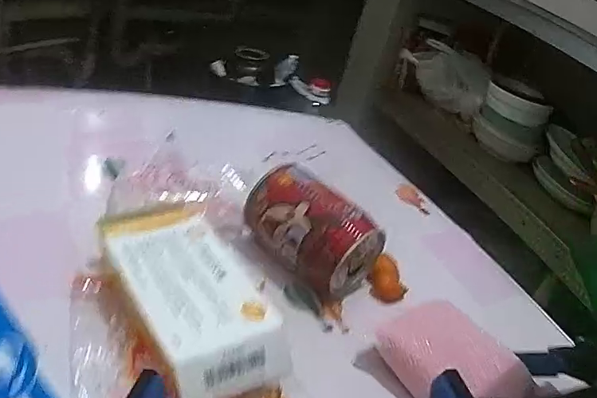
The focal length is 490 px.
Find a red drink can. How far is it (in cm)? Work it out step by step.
Location: (308, 226)
Opposite edges: (257, 183), (366, 273)
Size in pixels = √((366 - 257)² + (273 - 183)²) = 141 px
Physical size ≈ 10.3 cm
Depth = focal length · physical size / size in pixels = 490 · 10.3 / 141 = 35.8 cm
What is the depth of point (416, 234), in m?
0.46
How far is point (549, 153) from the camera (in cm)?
94.7
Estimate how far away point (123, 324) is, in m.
0.28
